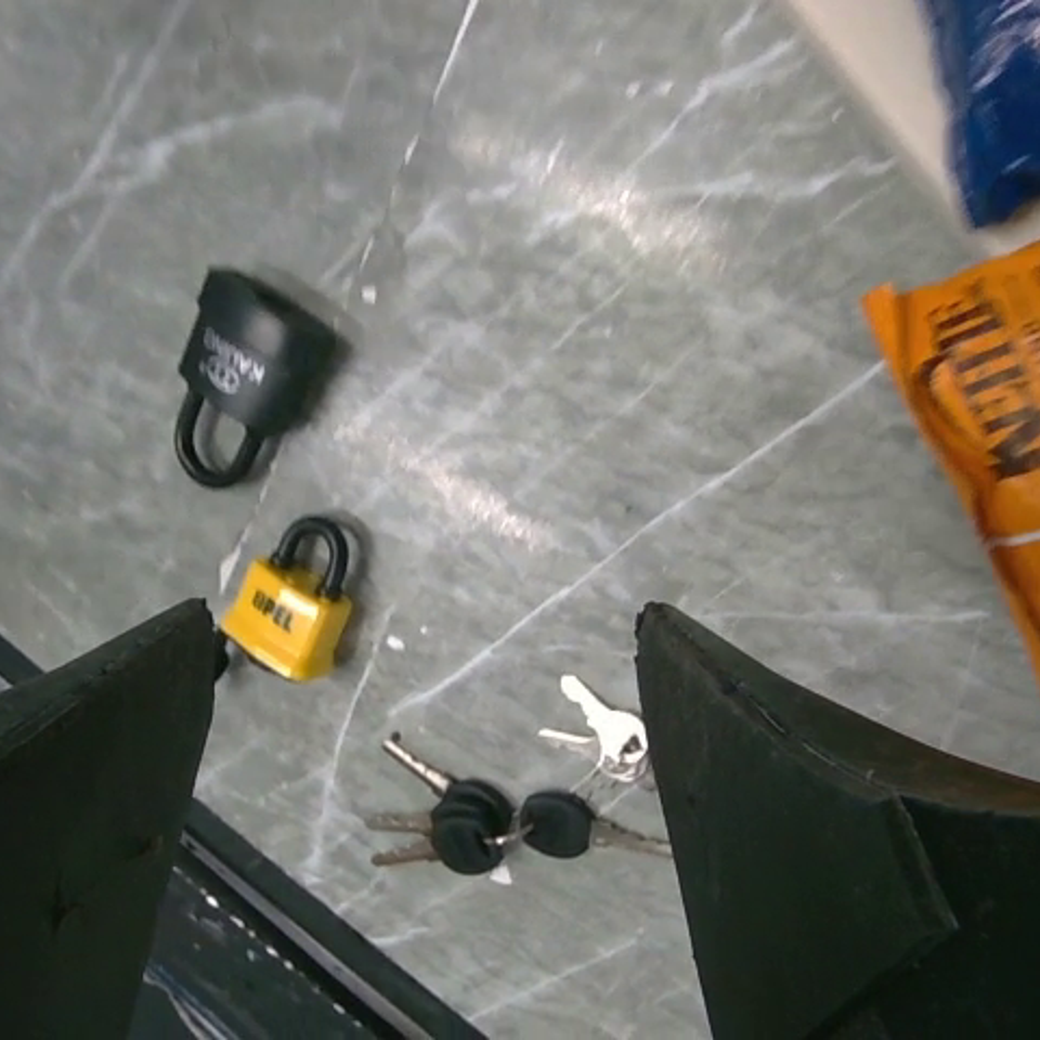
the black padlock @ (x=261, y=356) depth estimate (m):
0.332
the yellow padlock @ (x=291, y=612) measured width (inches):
1.8
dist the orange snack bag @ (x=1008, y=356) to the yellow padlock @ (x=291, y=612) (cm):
25.6
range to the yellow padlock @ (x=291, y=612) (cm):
34.3
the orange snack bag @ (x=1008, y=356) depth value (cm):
21.5
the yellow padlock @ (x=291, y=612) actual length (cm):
6.4
